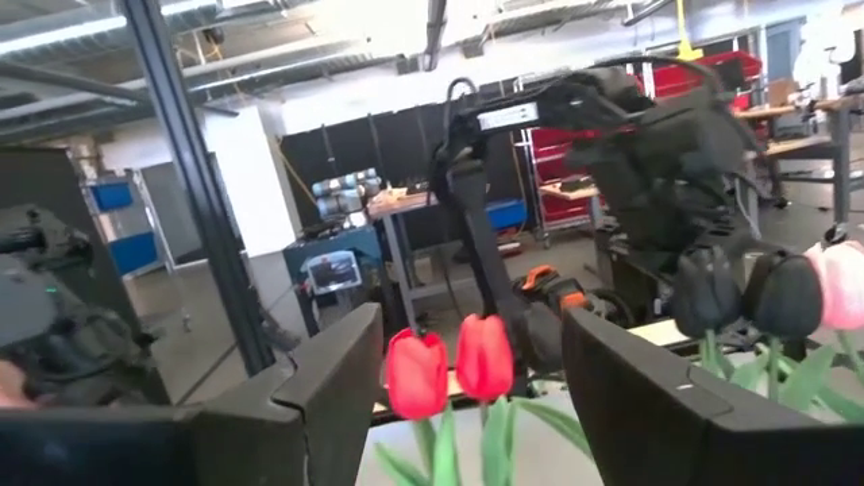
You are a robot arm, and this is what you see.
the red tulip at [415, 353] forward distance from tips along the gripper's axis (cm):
10
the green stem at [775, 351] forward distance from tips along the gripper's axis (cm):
10
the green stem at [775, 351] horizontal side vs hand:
right
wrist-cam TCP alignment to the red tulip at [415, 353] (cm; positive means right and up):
-2, -8
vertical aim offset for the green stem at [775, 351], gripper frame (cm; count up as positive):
-8
